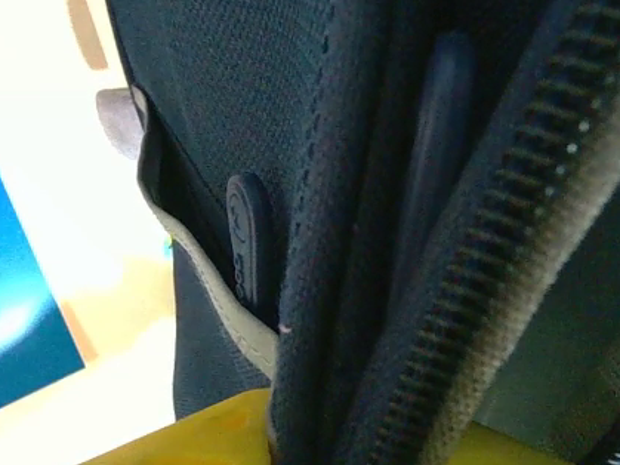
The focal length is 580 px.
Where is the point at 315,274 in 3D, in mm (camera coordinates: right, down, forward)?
(1, 5, 72)

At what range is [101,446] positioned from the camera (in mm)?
687

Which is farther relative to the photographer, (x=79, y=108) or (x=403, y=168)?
(x=79, y=108)

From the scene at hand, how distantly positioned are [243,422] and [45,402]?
64.8cm

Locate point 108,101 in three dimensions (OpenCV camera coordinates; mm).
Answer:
(-162, -106, 467)

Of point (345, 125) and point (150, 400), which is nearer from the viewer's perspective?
point (345, 125)

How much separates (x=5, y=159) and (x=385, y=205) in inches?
23.59

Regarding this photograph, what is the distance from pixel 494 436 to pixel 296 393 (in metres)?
0.03

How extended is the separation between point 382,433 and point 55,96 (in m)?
0.61

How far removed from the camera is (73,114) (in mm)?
600

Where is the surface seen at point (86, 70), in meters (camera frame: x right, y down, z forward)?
(-0.231, -0.168, 0.598)

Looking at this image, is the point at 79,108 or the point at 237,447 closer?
the point at 237,447

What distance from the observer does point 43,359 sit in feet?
2.08

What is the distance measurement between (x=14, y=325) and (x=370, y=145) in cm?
63.7

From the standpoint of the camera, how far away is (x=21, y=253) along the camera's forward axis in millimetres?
602

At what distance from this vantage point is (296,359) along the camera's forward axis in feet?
0.24

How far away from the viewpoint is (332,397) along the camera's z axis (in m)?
0.07

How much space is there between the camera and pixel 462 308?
60 millimetres

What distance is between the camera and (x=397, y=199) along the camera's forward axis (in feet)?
0.23

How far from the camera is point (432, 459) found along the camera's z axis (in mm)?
66
